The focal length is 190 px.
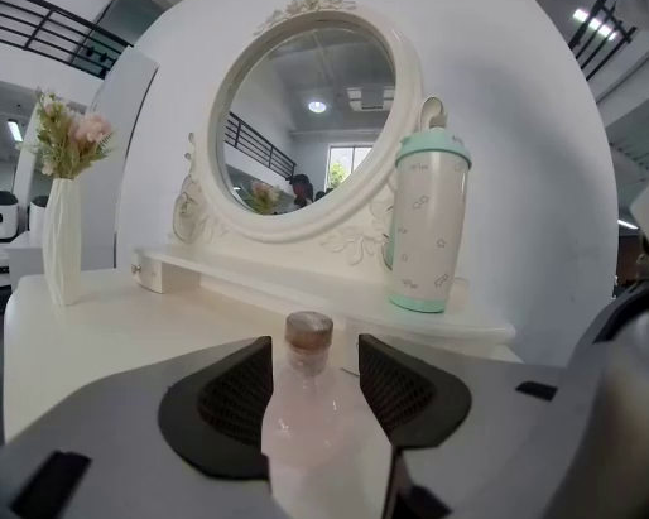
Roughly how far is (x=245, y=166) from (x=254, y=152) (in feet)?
0.128

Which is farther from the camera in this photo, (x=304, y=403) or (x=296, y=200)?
(x=296, y=200)

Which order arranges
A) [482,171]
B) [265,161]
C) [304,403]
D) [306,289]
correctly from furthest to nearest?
[265,161] > [482,171] > [306,289] > [304,403]

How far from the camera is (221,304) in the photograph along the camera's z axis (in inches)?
13.56

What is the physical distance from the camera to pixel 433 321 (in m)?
0.168

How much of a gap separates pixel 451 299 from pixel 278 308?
27.9 cm

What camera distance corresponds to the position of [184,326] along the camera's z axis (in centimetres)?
24.5

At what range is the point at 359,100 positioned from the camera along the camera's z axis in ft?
0.978

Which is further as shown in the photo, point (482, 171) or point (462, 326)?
point (482, 171)

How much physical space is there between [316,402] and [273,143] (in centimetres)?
46.0

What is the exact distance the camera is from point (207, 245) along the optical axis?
1.357 ft

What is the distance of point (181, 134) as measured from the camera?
468mm

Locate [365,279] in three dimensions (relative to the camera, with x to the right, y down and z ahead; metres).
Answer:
(0.066, 0.033, 0.304)

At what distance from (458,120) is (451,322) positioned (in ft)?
1.180

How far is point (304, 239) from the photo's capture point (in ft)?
1.083

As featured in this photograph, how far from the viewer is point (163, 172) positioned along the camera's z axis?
0.501m

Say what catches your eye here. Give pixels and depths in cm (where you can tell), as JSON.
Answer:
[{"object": "bottle", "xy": [308, 400], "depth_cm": 16.3}, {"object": "white table", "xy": [95, 326]}]

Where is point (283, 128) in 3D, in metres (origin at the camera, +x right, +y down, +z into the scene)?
(-0.090, -0.290, 0.360)
